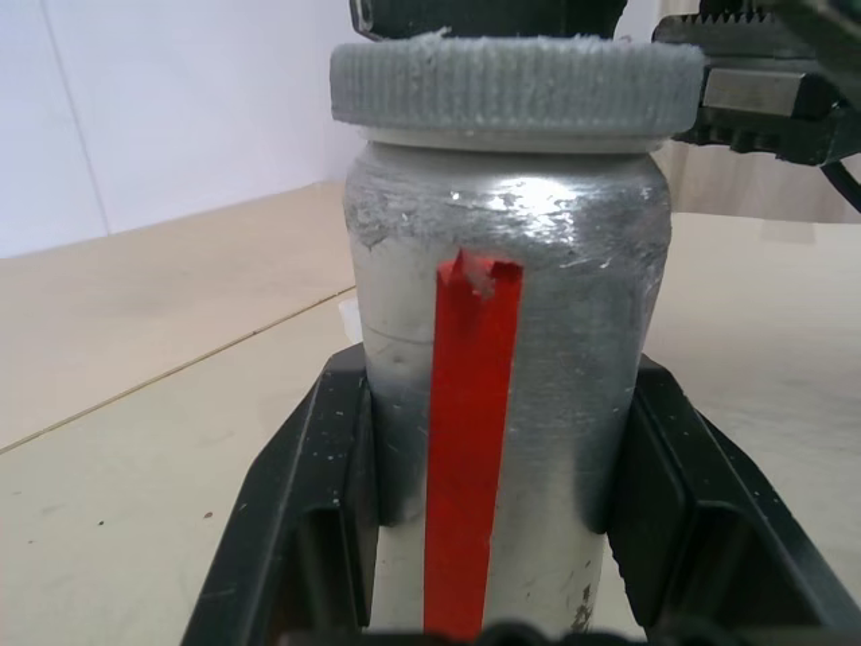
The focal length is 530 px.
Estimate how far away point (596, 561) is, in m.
0.083
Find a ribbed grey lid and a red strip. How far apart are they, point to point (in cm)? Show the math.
Ribbed grey lid: at (567, 86), depth ≈ 5.5 cm
Red strip: at (479, 417), depth ≈ 6.2 cm
Difference across the image ≈ 3.7 cm
Depth difference = 6.2 − 5.5 = 0.7 cm
Total distance = √(difference across the image² + depth difference²) = √(3.7² + 0.7²) = 3.8 cm
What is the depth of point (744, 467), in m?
0.063
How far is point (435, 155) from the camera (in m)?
0.061
